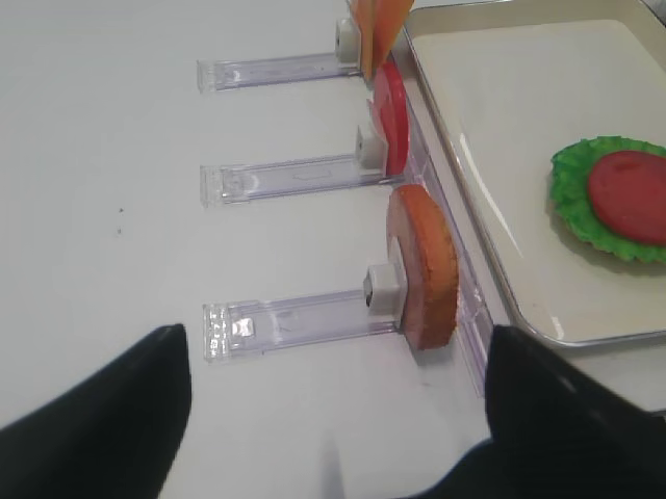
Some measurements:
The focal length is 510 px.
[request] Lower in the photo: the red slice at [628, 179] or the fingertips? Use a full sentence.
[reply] In the photo, the fingertips appear lower than the red slice at [628, 179].
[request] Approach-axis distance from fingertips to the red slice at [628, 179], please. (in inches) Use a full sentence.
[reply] The approach-axis offset between the TCP and the red slice at [628, 179] is 10.0 inches.
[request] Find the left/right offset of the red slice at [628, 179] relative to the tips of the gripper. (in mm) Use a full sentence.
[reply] Lining my fingers up with the red slice at [628, 179] takes a sideways move of 215 millimetres right.
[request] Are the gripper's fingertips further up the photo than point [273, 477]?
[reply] Yes.
